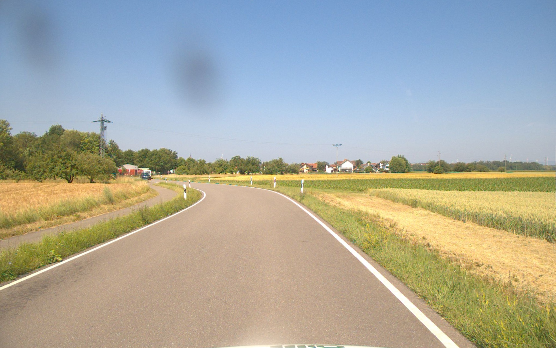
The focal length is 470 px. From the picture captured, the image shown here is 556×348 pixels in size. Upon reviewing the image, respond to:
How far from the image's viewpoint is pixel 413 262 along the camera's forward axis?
23.2 ft

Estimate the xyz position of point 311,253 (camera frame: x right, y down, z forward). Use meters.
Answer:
(0.54, 1.46, 8.74)

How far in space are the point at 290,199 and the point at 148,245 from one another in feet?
51.2

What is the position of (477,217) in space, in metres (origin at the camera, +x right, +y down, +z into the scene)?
(8.48, 1.90, 20.35)

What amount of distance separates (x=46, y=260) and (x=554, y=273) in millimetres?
9897

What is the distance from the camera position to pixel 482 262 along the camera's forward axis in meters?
9.74

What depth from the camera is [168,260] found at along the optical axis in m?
8.51

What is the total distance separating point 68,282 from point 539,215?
15.5 m

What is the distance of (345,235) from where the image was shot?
11.1 m

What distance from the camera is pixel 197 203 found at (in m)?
27.1

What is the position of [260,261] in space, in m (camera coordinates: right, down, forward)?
(-0.38, 1.49, 8.05)

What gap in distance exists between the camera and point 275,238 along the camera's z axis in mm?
10752

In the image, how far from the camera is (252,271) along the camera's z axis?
722cm

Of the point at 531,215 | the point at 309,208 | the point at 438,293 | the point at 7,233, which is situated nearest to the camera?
the point at 438,293

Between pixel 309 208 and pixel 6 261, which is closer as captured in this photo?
pixel 6 261

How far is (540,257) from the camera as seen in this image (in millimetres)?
11671

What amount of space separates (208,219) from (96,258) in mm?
7546

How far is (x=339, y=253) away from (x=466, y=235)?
8074 mm

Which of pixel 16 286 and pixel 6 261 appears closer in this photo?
pixel 16 286

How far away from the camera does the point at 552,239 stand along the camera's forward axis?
14.8 meters

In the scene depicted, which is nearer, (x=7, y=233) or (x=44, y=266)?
(x=44, y=266)

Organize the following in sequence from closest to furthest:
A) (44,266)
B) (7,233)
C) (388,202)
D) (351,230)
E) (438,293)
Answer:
1. (438,293)
2. (44,266)
3. (351,230)
4. (7,233)
5. (388,202)

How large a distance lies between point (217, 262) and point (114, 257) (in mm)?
2439
